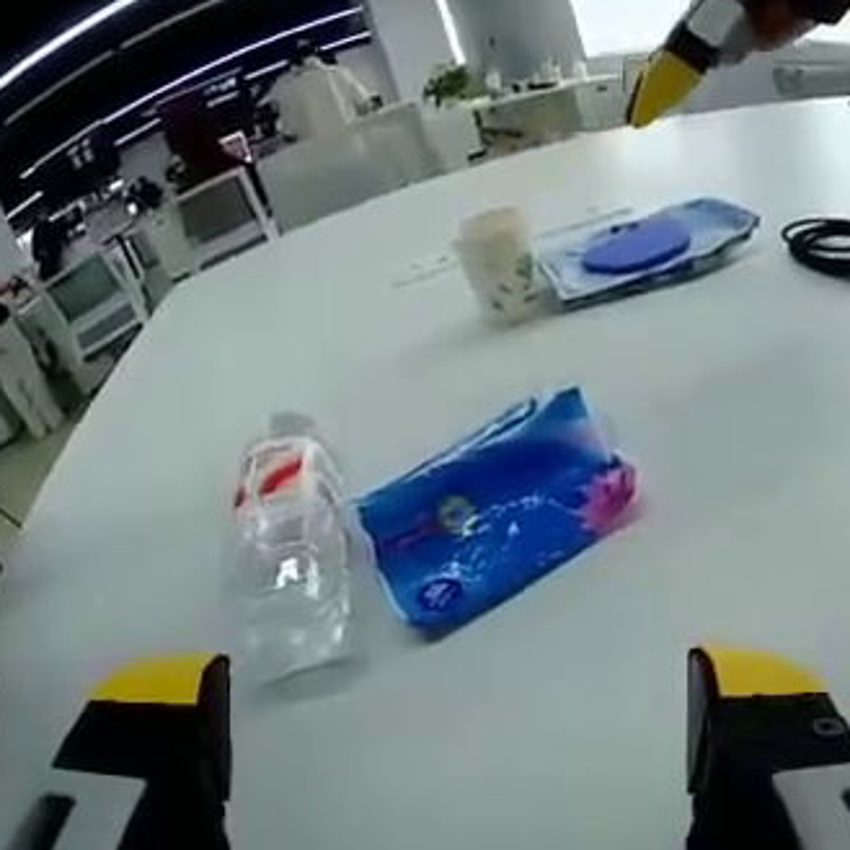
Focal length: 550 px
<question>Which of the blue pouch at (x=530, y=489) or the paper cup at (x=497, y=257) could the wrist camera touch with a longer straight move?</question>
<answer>the paper cup</answer>
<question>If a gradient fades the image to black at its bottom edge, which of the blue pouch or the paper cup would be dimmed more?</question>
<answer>the blue pouch</answer>
